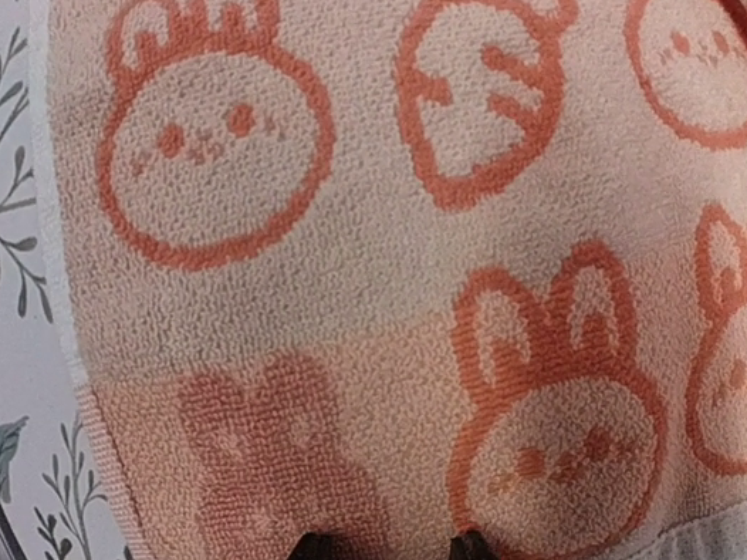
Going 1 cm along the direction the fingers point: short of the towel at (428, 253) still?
Yes.
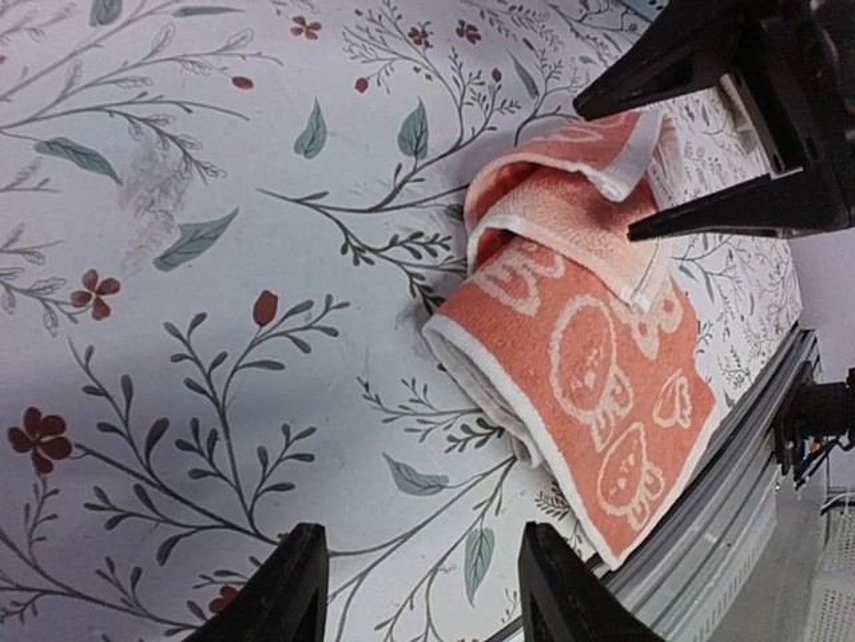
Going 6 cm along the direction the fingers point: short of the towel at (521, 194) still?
Yes.
